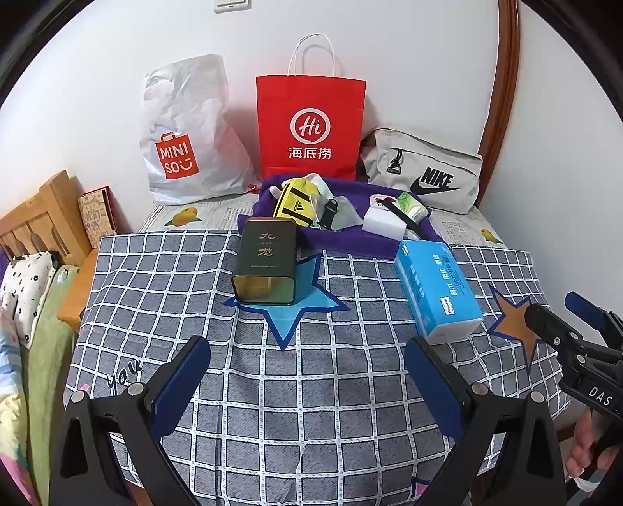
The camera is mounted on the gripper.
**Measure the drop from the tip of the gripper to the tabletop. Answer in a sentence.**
To bring its tips level with the tabletop, the hand must descend 15.2 cm.

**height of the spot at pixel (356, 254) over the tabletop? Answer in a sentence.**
Relative to the tabletop, the height of the spot at pixel (356, 254) is 0.0 cm.

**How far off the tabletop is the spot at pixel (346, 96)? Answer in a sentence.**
Relative to the tabletop, the height of the spot at pixel (346, 96) is 23.3 cm.

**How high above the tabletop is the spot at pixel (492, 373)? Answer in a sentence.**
Relative to the tabletop, the height of the spot at pixel (492, 373) is 1.6 cm.

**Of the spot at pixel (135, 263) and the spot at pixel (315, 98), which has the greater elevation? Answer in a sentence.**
Of the spot at pixel (135, 263) and the spot at pixel (315, 98), the spot at pixel (315, 98) is higher.

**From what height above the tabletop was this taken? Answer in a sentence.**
The lens's height over the tabletop is 27.0 cm.

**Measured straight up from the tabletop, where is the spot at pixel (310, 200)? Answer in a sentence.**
The spot at pixel (310, 200) is 4.0 cm above the tabletop.

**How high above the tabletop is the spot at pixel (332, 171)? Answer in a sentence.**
Measured up from the tabletop, the spot at pixel (332, 171) is at 4.9 cm.

